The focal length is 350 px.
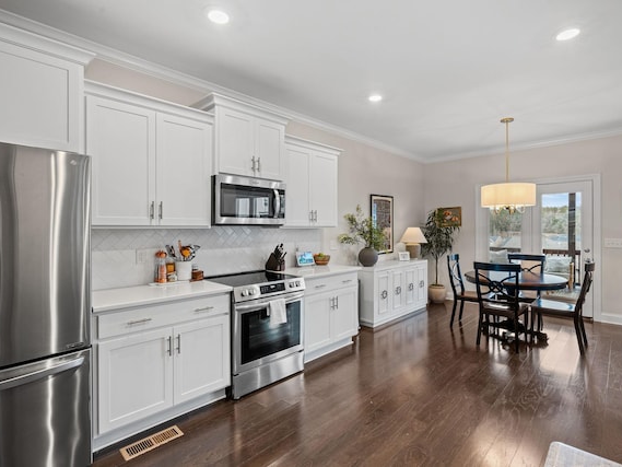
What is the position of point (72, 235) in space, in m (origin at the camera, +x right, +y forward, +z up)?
(-1.32, 1.96, -0.01)

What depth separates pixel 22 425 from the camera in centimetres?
180

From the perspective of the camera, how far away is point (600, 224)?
16.0 ft

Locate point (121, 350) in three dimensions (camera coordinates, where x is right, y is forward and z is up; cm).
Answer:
(-119, 221, -74)

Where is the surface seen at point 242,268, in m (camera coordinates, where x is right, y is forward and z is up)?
(-0.72, 3.65, -0.37)

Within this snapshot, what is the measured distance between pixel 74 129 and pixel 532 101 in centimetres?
430

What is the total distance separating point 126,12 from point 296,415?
119 inches

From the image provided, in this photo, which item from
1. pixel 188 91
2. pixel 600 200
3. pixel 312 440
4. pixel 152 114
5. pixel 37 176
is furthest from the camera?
pixel 600 200

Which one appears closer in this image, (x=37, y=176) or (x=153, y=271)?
(x=37, y=176)

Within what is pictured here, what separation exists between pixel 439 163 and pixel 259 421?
5.70 m

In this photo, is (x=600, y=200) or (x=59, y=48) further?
(x=600, y=200)

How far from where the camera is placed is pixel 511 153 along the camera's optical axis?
18.8 ft

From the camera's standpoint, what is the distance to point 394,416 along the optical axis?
2536mm

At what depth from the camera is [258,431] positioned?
2.38 metres

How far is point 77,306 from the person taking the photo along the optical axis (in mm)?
1980

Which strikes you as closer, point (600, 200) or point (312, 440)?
point (312, 440)

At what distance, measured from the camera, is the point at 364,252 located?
481cm

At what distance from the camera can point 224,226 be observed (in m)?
3.50

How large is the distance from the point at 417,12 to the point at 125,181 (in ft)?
7.66

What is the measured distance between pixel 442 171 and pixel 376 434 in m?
5.39

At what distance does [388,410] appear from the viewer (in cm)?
261

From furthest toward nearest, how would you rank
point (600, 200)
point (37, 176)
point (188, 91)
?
1. point (600, 200)
2. point (188, 91)
3. point (37, 176)

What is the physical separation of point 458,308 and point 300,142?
388 centimetres
